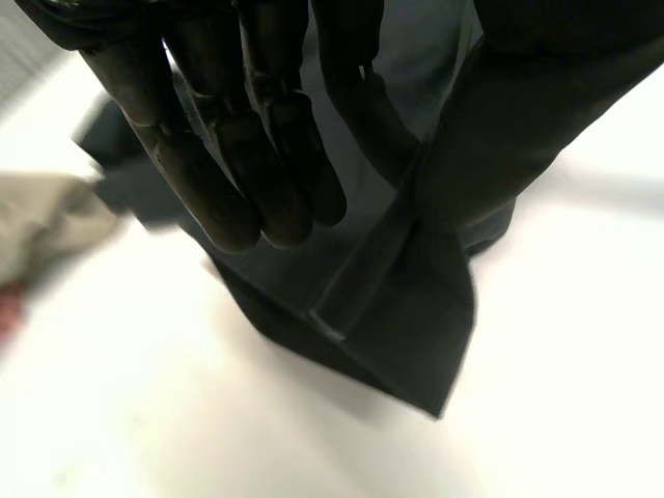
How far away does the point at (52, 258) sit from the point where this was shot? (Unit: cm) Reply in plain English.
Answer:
Along the camera's viewing axis, the point at (52, 258) is 36.2 cm out.
